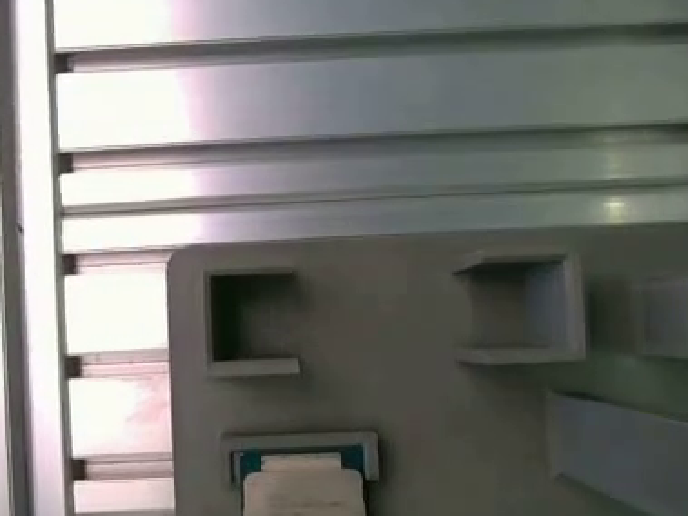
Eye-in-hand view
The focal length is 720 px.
The estimated distance from the grey fixture at (498, 440) to the spot at pixel (461, 466) is 0.017 meters.
In camera coordinates, the spot at pixel (621, 387) has a depth of 0.283 meters.
Measured in 3D, the distance from the spot at pixel (109, 307) to the spot at pixel (31, 426) is 0.055 meters.
Along the camera's viewing axis, the spot at pixel (78, 164) is 0.277 meters out.
The distance between the lens and the grey fixture at (498, 440) is 0.276 meters.
The actual distance between the spot at pixel (51, 324) and the spot at pixel (618, 193) is close to 0.226 meters.
